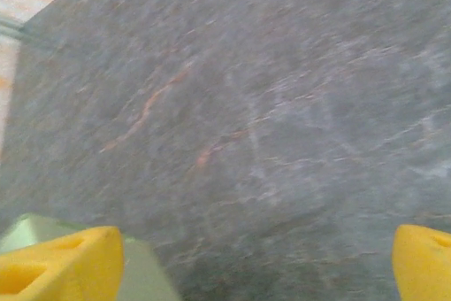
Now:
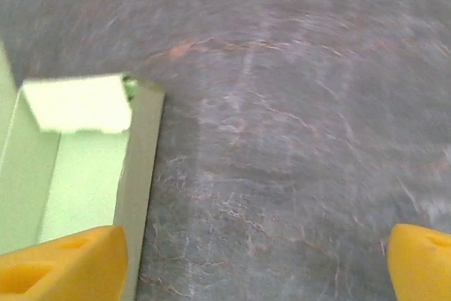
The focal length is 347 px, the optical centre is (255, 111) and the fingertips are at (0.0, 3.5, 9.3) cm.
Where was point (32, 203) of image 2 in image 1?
out of view
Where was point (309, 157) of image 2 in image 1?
[331, 183]
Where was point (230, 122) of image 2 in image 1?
[263, 190]
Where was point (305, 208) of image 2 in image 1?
[349, 225]
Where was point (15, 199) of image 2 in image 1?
out of view
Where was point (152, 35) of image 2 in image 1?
[180, 157]
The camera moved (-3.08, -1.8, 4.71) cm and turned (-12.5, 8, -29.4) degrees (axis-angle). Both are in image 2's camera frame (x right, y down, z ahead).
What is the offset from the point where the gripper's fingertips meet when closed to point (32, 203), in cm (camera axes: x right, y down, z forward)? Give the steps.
Same point in image 1: out of view, so can't triangulate
Depth ≈ 26.4 cm
Right of the camera ≈ -17.2 cm
Down from the camera ≈ 7.1 cm
Offset = (right, down, depth) - fingertips = (-17.2, 7.1, 26.4) - (0.0, 3.5, 9.3) = (-17.2, 3.6, 17.1) cm
Would closing now pinch that exact spot? no
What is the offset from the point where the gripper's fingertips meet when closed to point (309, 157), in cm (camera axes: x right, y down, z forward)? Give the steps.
Same point in image 1: (331, 183)
Lens distortion: small
Without the rotation = (331, 183) rotated by (12.5, -8, 29.4) degrees = (257, 124)
Disparity in x = 257 - 309 = -52 px
Pixels from centre = 257 - 255 = 2 px
Depth = (focal length · move right - pixels from centre · move ahead) / disparity = (347 · (-3.08) - 2 · 4.71) / (-52) = (-1068.76 - 9.42) / (-52) = -1078.18 / (-52) = 20.7 cm
Right of the camera = (x - centre x) · depth / focal length = (309 - 255) · 20.7 / 347 = 3.2 cm
Down from the camera = (y - centre y) · depth / focal length = (157 - 111) · 20.7 / 347 = 2.7 cm
Offset = (right, down, depth) - fingertips = (3.2, 2.7, 20.7) - (0.0, 3.5, 9.3) = (3.2, -0.8, 11.4) cm
Would closing now pinch that exact spot? no
